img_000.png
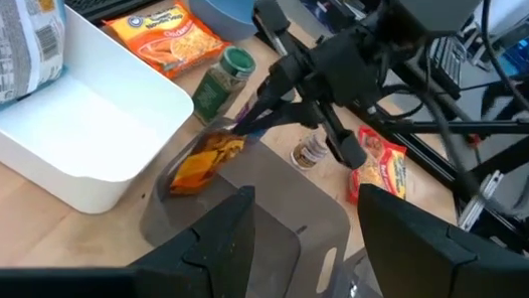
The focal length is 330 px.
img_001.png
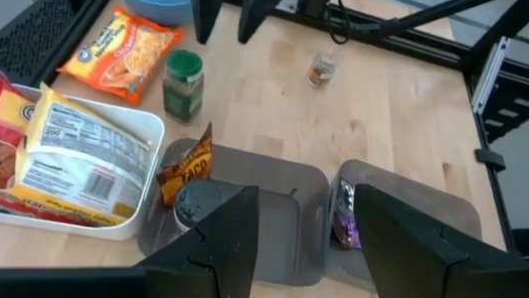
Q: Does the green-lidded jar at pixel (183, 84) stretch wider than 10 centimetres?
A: no
